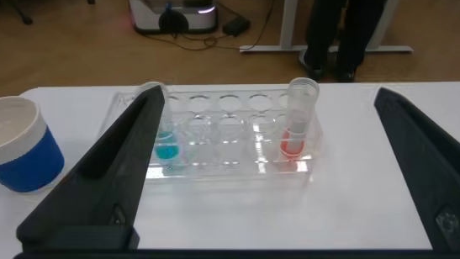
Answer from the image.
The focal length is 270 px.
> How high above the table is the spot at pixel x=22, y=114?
About 8.4 cm.
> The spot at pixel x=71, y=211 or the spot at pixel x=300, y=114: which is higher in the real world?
The spot at pixel x=71, y=211.
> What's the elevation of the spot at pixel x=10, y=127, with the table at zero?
About 7.9 cm.
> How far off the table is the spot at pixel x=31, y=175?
About 2.9 cm.
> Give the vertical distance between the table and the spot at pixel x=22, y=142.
About 7.9 cm.
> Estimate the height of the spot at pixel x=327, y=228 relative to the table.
About 0.0 cm.
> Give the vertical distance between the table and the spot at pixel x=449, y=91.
About 0.0 cm.
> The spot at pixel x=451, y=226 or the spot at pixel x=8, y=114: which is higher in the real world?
The spot at pixel x=451, y=226.
